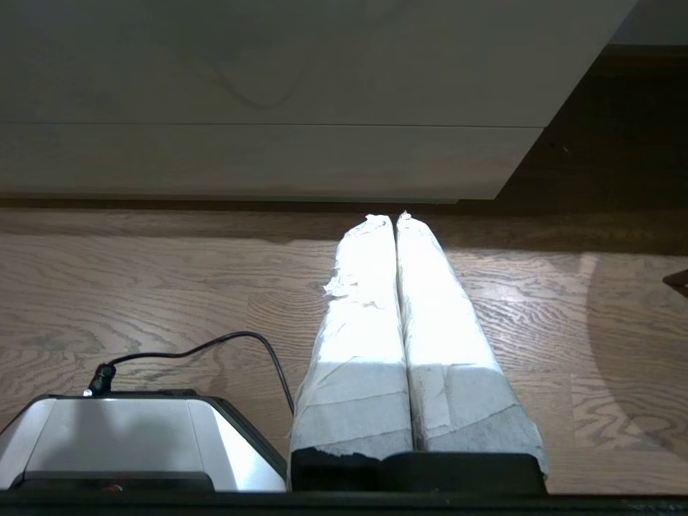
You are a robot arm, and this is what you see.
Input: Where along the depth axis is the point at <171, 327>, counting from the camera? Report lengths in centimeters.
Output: That's 87.0cm.
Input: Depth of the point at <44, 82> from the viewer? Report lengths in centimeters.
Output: Close to 53.1cm.
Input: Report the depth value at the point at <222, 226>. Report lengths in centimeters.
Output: The camera is 91.9cm from the point at <222, 226>.
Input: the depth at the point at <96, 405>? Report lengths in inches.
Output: Somewhere near 23.4in.
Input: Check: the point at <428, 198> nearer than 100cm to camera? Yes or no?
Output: yes
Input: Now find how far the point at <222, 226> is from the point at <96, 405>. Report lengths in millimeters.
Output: 419mm
